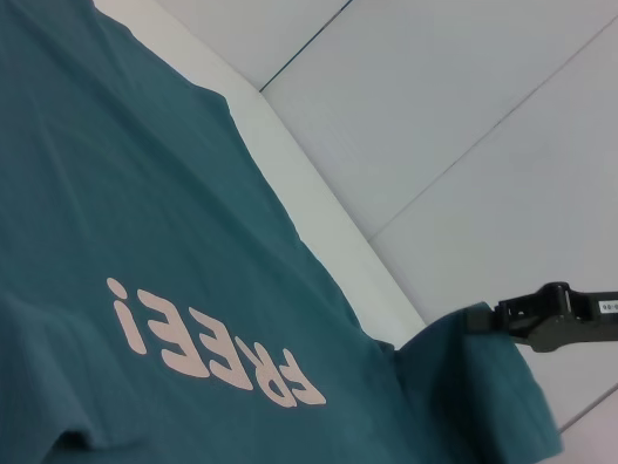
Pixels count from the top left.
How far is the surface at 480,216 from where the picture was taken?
98.7 centimetres
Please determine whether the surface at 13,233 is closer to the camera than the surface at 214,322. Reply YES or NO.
YES
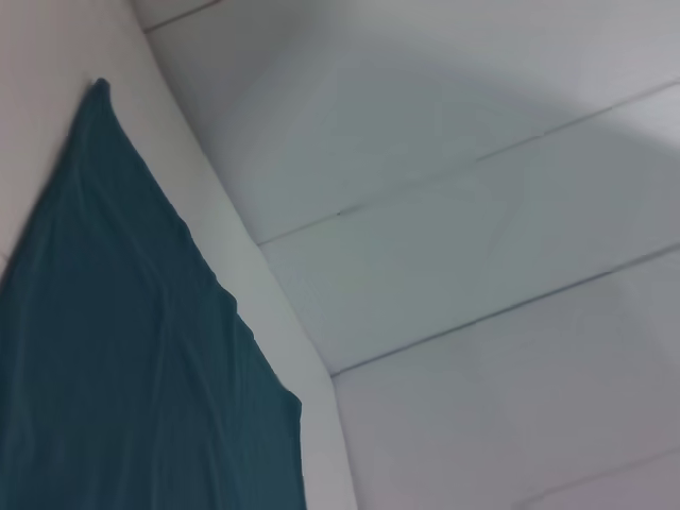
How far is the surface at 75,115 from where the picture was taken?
56.5 centimetres
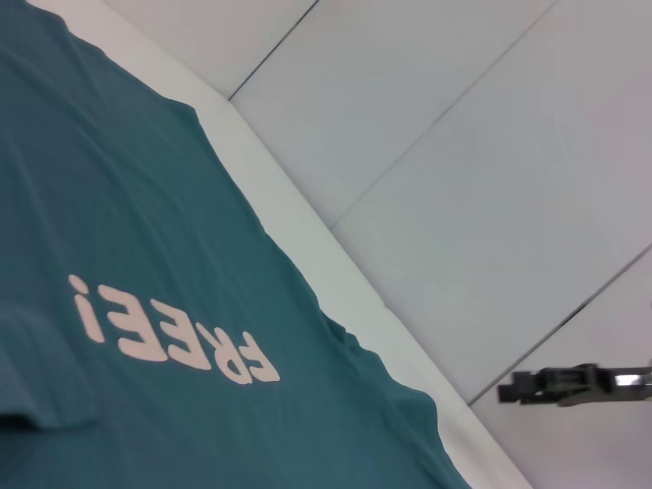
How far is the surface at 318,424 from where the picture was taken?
43.7 centimetres
